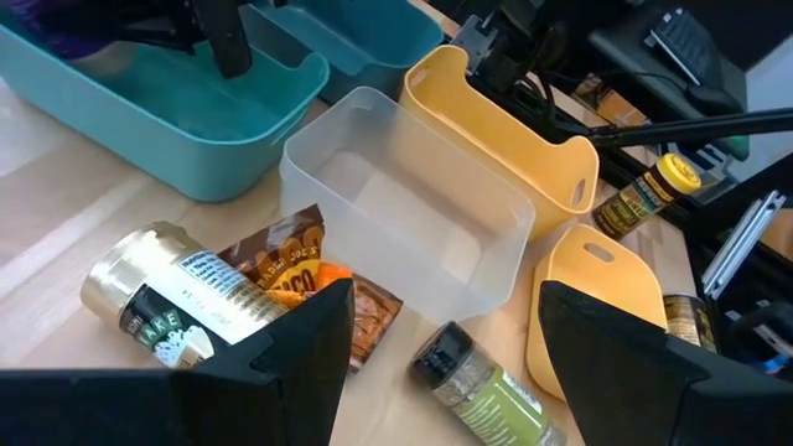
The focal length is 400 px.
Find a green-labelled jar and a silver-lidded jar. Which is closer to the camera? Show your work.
Green-labelled jar: at (475, 388), depth ≈ 25.5 cm
Silver-lidded jar: at (164, 290), depth ≈ 19.5 cm
Depths: 19.5 < 25.5
Closer to the camera: silver-lidded jar
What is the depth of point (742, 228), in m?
0.515
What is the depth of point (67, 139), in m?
0.278
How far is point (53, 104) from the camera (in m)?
0.261
